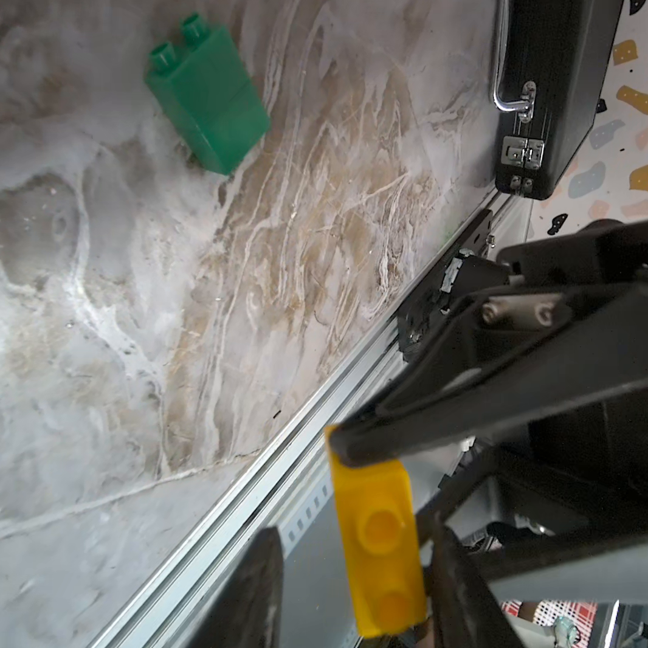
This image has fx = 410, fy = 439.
gripper aperture needed for the dark green brick (millimeters)? Return JSON.
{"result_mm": 35}
How far does the camera sit from the dark green brick (millimeters)? Return JSON.
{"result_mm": 154}
